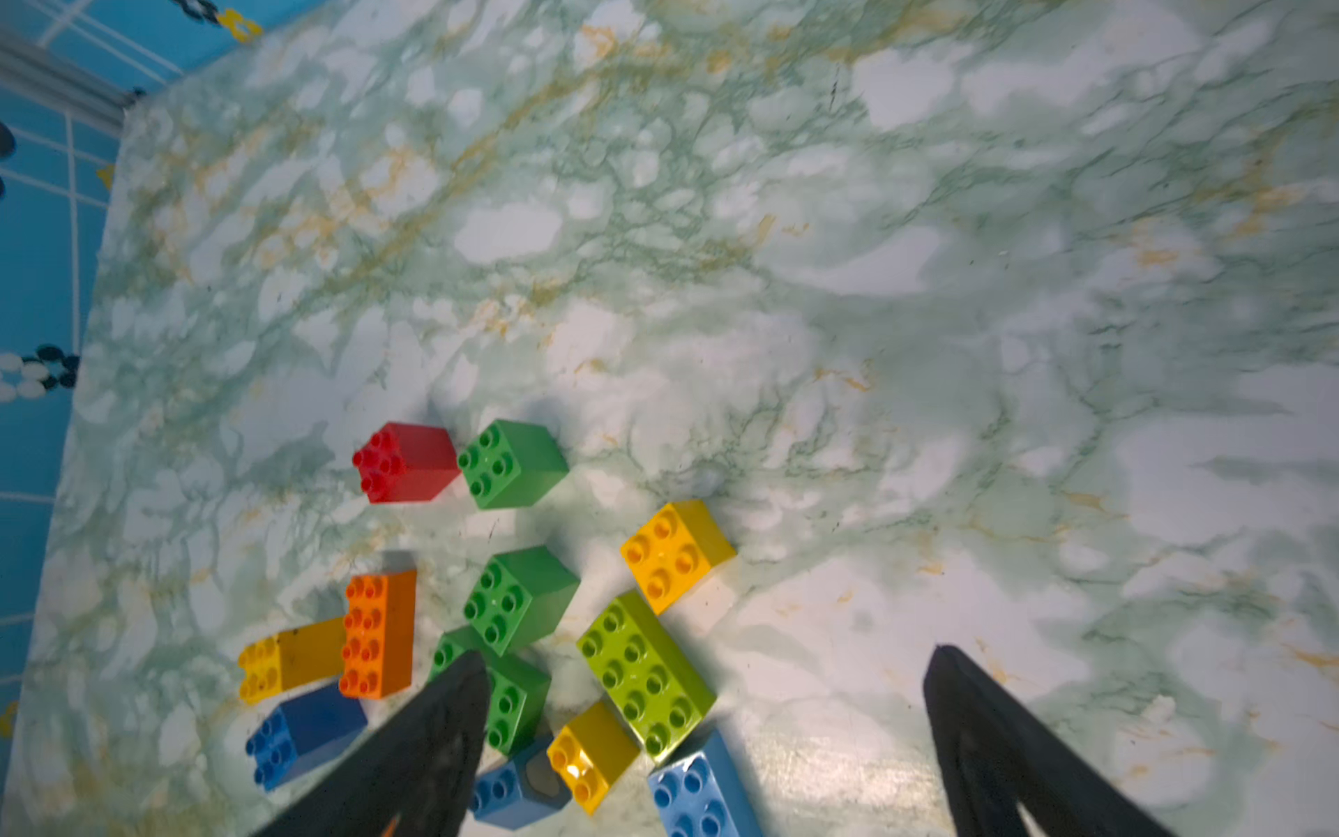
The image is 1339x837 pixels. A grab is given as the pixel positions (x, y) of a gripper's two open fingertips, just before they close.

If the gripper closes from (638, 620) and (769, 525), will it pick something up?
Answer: Yes

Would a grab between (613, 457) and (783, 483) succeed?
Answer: No

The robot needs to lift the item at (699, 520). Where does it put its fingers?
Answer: [[636, 520], [740, 579]]

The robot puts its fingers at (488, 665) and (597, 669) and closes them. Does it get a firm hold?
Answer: No

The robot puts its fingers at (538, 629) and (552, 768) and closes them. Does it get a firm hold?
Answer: No

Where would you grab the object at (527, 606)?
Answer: [[493, 544], [587, 629]]

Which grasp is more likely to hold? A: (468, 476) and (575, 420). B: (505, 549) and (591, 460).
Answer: A

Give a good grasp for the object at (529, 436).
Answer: [[499, 409], [564, 515]]

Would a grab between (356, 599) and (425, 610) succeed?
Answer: Yes

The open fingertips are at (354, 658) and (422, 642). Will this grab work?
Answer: Yes

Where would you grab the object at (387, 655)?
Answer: [[382, 710], [400, 551]]

